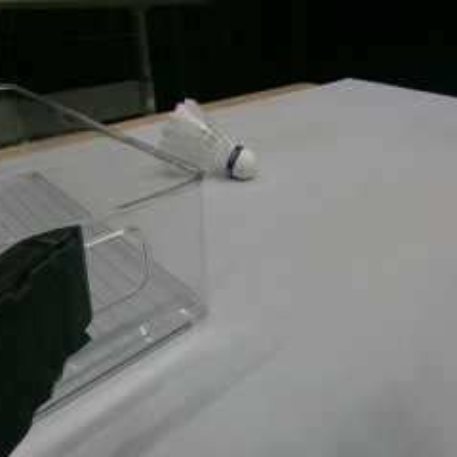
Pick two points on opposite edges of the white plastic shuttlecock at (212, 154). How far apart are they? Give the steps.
Actual span ≈ 7.7 cm
Edges: (169, 117), (238, 177)
Span in pixels = √((238 − 169)² + (177 − 117)²) = 91 px
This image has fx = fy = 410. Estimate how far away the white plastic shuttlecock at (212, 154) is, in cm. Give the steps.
Depth = focal length × actual span / span in pixels = 410 × 7.7 / 91 = 34.7 cm
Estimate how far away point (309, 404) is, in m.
0.171
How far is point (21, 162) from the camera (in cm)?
37.0
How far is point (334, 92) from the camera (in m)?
0.648
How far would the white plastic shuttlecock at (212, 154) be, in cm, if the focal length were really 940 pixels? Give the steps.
Depth = focal length × actual span / span in pixels = 940 × 7.7 / 91 = 79.5 cm
